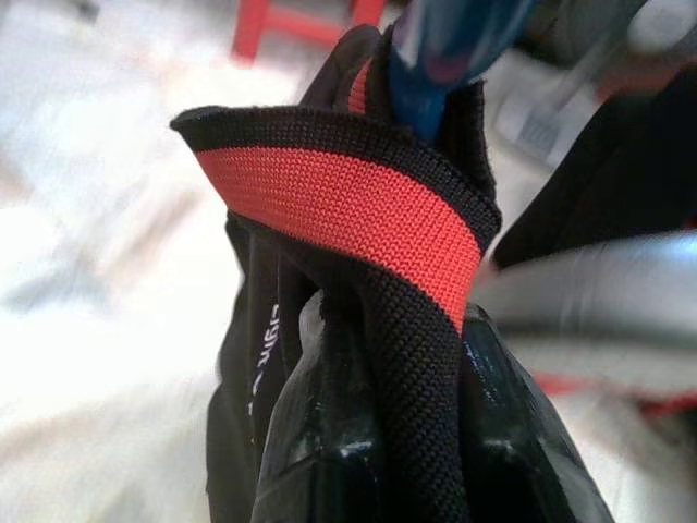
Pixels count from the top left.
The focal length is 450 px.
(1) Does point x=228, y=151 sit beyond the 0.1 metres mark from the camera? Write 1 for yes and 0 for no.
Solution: 0
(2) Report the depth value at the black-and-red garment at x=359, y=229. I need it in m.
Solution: about 0.063 metres
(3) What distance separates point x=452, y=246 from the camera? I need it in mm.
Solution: about 63 millimetres
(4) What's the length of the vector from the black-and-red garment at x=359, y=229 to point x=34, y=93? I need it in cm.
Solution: about 106.3 centimetres
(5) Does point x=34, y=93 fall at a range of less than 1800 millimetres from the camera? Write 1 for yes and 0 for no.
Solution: 1
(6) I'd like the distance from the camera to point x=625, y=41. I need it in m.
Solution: about 0.915 metres
